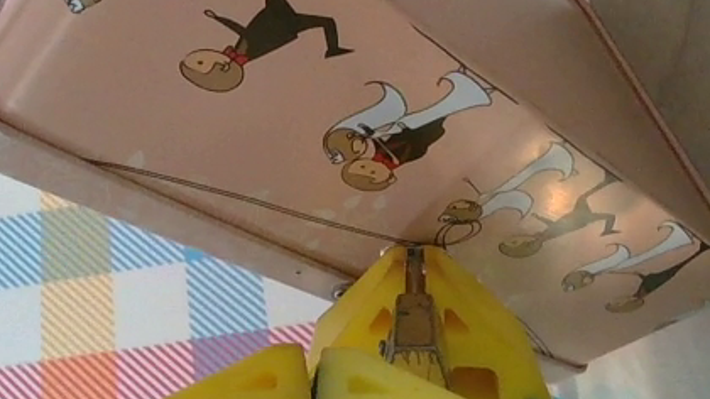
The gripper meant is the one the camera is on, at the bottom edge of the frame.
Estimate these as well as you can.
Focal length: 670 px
Check whether the padlock at <413, 325> lies right of the TCP.
A) No B) Yes

B

Quick check: fingertips to the padlock at <413, 325>, along the approach axis, how far?
A) 0.057 metres B) 0.009 metres C) 0.031 metres D) 0.017 metres

C

